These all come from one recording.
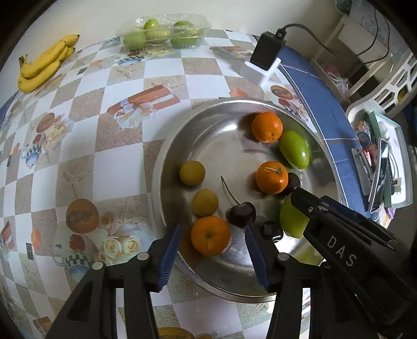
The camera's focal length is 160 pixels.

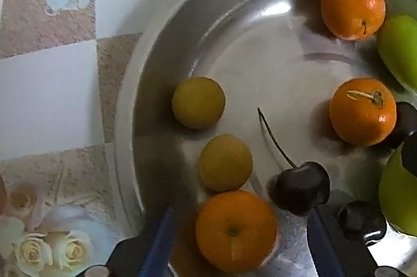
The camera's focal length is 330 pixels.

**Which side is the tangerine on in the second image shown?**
Right.

